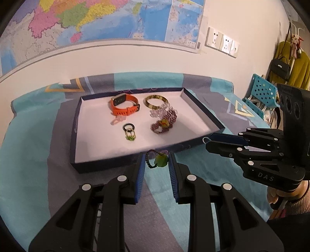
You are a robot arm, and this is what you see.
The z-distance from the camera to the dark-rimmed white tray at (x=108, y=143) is 7.8 in.
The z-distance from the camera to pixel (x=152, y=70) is 14.9 in.
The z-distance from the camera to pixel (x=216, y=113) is 12.8 in.
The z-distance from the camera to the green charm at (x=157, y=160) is 4.8 in.
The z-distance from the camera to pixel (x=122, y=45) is 11.3 in.
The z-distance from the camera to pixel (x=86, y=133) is 8.0 in.
